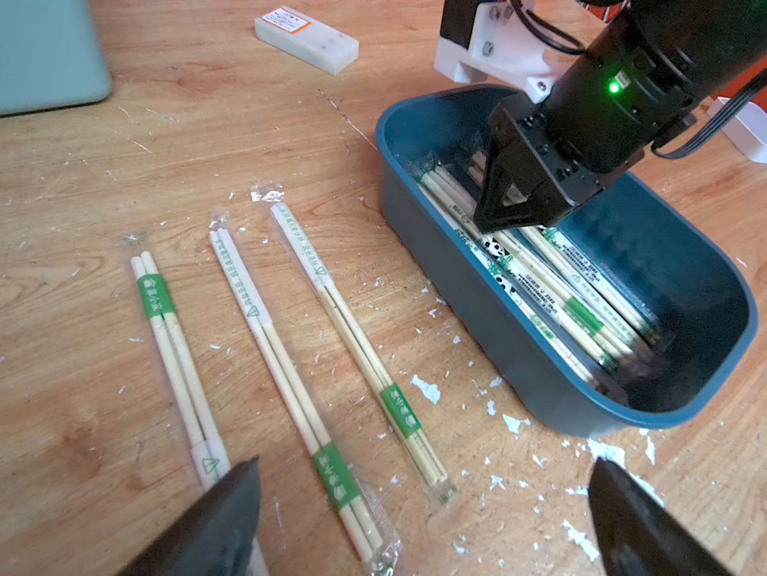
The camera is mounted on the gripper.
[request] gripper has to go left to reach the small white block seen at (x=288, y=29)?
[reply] yes
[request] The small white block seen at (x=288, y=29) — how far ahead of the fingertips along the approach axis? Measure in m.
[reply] ~0.387 m
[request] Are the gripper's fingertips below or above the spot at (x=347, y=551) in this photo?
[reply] above
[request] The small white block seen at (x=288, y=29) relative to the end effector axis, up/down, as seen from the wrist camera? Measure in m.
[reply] up 0.110 m
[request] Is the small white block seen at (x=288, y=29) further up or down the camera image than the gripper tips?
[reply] up
